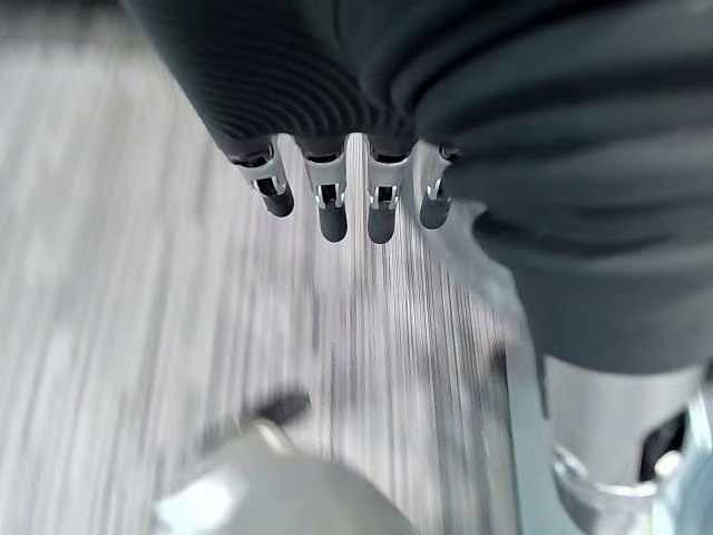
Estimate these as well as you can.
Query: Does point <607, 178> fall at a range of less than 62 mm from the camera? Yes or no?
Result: Yes
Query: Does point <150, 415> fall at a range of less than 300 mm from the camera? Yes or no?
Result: No
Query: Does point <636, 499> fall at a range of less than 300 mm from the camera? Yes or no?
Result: Yes
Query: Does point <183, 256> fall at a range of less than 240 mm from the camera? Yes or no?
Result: No
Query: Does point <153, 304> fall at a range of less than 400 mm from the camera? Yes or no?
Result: No
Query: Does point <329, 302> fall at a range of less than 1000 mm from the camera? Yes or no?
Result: Yes
